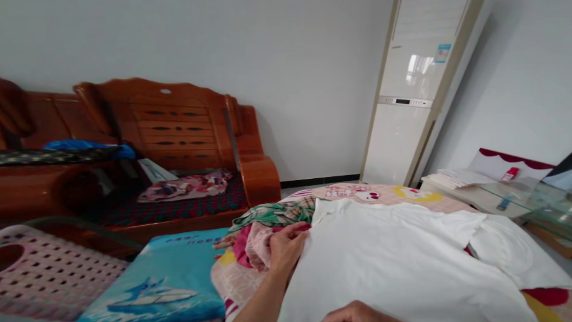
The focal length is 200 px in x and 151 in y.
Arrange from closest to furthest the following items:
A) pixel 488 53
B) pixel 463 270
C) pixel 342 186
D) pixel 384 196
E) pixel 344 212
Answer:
pixel 463 270, pixel 344 212, pixel 384 196, pixel 342 186, pixel 488 53

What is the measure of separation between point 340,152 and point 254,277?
62.67 inches

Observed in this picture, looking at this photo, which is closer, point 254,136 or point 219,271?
point 219,271

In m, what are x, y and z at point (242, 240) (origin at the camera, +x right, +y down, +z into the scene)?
(-0.100, 0.251, 0.494)

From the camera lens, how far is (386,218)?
1.836ft

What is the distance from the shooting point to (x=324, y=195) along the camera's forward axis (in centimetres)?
79.0

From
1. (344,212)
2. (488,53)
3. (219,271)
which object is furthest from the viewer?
(488,53)

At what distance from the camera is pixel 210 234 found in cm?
72.4

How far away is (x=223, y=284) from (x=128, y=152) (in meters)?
1.10

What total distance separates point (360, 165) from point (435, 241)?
1.36 meters

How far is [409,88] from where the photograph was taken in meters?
1.52

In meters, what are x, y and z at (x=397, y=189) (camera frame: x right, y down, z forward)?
(0.489, 0.164, 0.777)

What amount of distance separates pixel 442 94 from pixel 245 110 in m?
1.22

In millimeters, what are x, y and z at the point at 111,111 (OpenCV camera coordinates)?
(-795, -294, 1377)

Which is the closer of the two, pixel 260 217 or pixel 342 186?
pixel 260 217

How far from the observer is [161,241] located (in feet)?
2.41

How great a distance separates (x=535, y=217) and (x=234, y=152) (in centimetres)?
176.5

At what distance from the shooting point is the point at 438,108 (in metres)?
1.11

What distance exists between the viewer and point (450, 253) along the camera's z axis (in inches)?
14.11

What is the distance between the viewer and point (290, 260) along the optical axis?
376mm

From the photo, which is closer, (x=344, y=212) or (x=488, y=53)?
(x=344, y=212)

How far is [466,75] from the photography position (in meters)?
1.08

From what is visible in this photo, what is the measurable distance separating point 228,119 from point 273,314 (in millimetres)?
1281
